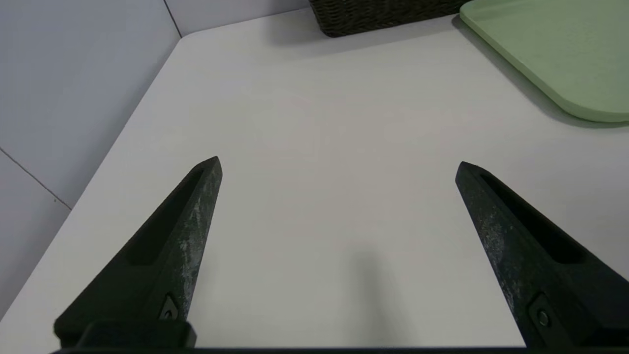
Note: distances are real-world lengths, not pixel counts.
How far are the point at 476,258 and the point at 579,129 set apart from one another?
14.5 cm

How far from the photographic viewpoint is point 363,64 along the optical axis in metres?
0.371

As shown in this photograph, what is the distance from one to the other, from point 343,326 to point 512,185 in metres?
0.147

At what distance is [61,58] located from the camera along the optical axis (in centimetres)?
31.8

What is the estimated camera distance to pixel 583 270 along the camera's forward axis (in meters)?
0.073

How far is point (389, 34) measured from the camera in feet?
1.362

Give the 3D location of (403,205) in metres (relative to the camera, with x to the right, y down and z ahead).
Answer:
(0.062, 0.018, 0.218)

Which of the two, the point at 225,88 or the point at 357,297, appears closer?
the point at 357,297

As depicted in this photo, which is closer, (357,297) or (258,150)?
(357,297)

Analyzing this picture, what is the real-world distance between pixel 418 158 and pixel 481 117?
7.2 cm

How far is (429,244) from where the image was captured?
194 mm

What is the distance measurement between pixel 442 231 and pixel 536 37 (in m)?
0.281

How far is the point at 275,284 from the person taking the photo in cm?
19.5

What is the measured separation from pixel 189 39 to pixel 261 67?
0.746 ft

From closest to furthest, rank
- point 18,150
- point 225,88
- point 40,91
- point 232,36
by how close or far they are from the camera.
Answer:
point 18,150 < point 40,91 < point 225,88 < point 232,36

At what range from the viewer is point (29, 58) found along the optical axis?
0.931 feet

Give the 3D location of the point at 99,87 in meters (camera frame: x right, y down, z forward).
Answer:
(-0.251, -0.107, 0.365)

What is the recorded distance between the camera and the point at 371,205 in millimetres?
224

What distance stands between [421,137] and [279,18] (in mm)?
399

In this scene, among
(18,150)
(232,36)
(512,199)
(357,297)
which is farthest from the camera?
(232,36)

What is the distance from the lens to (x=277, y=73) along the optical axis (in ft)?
1.299

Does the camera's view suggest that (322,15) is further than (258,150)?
Yes

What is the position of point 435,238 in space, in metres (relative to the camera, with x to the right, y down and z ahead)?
(0.075, 0.037, 0.196)
